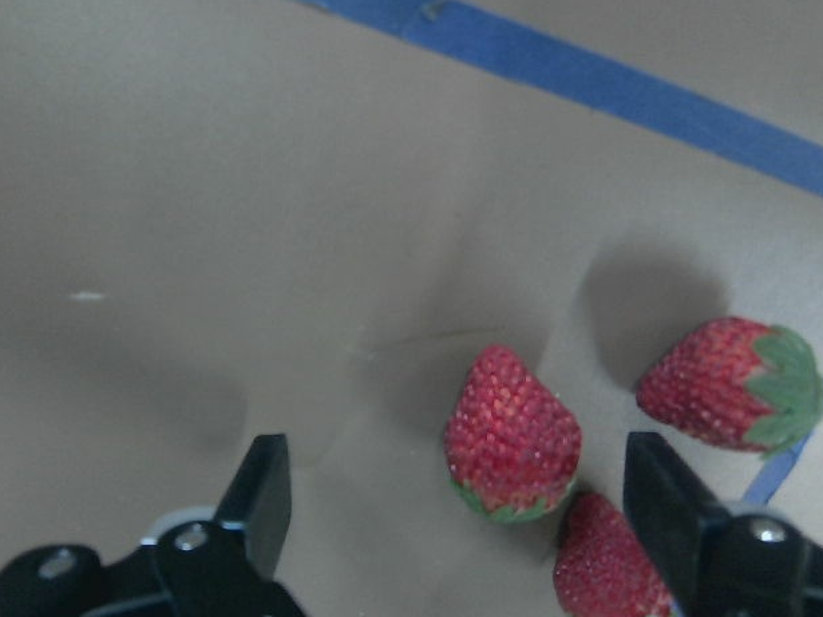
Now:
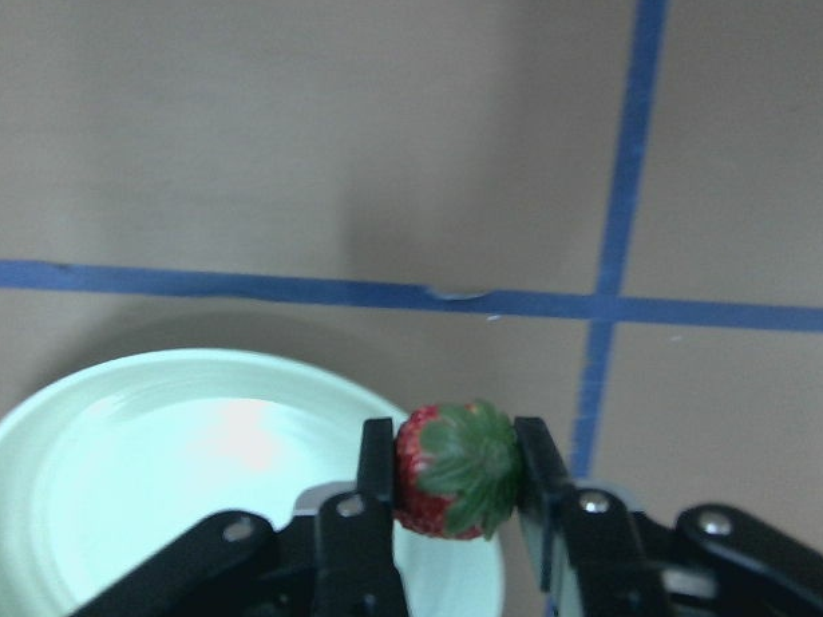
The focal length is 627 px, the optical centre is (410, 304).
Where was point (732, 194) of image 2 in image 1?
out of view
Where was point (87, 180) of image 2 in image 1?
out of view
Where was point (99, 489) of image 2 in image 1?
out of view
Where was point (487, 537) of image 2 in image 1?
moved
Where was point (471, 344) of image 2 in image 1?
out of view
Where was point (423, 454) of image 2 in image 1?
moved
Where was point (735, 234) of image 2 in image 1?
out of view
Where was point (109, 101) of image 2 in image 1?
out of view
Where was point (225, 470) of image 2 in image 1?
out of view
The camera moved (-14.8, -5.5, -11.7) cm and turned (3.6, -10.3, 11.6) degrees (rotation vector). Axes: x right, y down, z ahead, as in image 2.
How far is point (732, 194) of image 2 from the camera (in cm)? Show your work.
Same point in image 1: out of view, so can't triangulate
Depth: about 21.7 cm
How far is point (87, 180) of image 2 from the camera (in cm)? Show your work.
Same point in image 1: out of view, so can't triangulate
Depth: about 20.5 cm
